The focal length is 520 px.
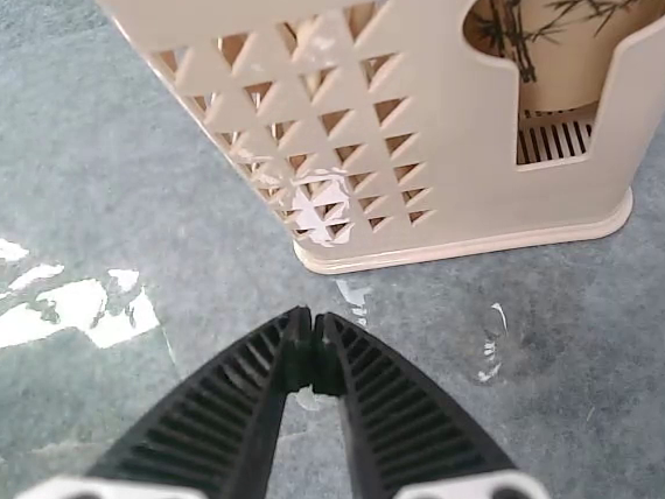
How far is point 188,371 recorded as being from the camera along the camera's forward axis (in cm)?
23.5

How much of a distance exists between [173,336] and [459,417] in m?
0.179

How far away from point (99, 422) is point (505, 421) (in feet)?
0.562

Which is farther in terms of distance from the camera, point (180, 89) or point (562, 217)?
point (562, 217)

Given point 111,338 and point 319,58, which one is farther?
point 111,338

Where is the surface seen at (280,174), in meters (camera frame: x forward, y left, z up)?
(0.168, 0.017, 0.024)

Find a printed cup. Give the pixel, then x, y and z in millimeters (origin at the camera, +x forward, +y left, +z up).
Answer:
(554, 19), at (123, -53, 55)

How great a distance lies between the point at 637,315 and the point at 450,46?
13.1 cm

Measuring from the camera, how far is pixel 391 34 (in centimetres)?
11.8

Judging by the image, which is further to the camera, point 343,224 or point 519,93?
point 343,224

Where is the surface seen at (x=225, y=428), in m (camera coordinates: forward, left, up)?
(0.093, 0.018, -0.031)

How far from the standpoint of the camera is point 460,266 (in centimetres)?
21.8

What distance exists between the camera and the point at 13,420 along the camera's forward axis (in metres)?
0.251

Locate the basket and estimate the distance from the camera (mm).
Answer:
(415,99), 137 mm

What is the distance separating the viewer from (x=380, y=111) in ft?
0.465

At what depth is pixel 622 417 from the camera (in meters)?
0.178

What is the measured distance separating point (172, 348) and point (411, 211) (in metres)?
0.128

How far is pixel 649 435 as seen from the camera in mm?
174

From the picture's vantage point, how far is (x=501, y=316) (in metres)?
0.205
